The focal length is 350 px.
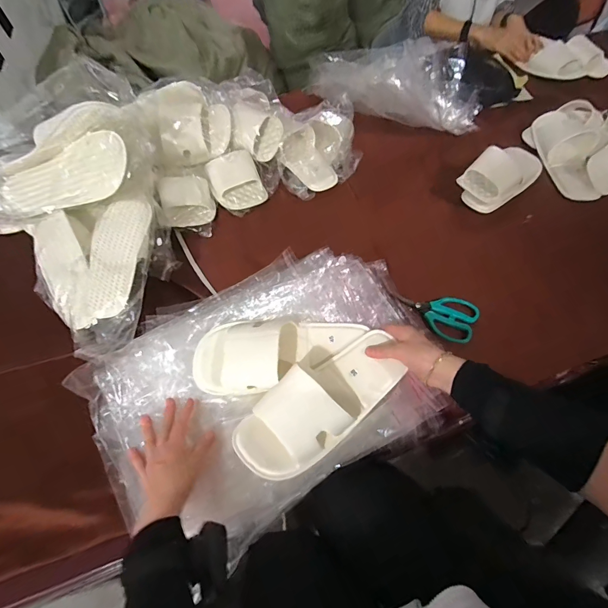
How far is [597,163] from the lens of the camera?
0.722 metres

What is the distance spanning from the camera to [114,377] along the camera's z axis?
0.533 meters

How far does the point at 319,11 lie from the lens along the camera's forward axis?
67.67 inches

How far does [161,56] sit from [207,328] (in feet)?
5.615

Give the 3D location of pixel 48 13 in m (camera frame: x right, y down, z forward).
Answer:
(-1.143, -1.314, 1.818)

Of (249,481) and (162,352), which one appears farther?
(162,352)

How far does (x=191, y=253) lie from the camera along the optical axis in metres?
0.730

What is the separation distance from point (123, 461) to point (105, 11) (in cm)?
231.9

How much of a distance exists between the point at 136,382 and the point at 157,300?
17.0 centimetres

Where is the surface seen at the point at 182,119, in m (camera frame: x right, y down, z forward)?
(-0.244, -0.376, 0.779)

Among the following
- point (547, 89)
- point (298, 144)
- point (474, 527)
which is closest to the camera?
point (474, 527)

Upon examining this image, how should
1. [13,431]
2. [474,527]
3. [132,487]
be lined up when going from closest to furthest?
1. [474,527]
2. [132,487]
3. [13,431]

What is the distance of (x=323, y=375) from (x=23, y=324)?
0.593m

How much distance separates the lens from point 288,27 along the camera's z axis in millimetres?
1834

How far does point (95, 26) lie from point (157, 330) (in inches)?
83.49

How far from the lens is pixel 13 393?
2.086 ft

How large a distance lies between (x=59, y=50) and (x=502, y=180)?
174.0 cm

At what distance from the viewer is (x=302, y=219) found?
2.470 ft

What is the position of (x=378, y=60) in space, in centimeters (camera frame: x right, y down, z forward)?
(18.1, -56.3, 83.5)

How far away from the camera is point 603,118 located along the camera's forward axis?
2.661 feet

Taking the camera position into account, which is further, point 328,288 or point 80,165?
point 80,165

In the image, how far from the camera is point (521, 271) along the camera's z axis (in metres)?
0.801

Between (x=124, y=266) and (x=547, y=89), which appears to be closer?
(x=124, y=266)
